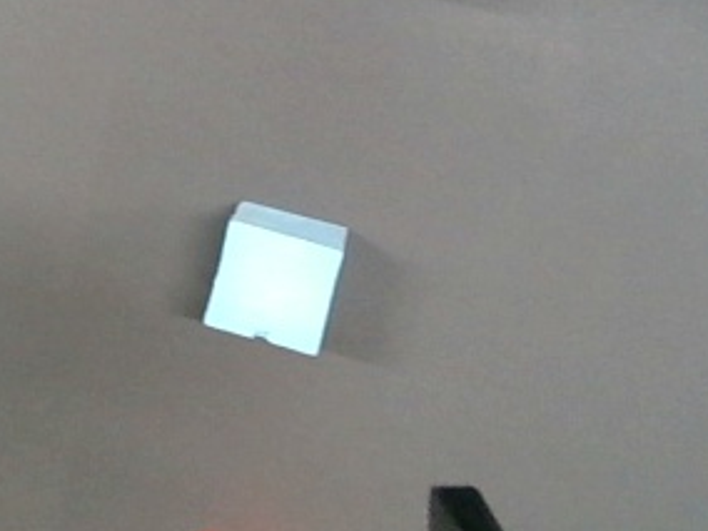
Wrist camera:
Is the gap between the camera and the spot at pixel (372, 335) smaller than 0.9 m?
Answer: yep
Is the gap between the camera and the spot at pixel (290, 238) smaller than 1 m?
Answer: yep
Is the gap between the camera and the spot at pixel (220, 108) smaller than 0.4 m?
Answer: nope
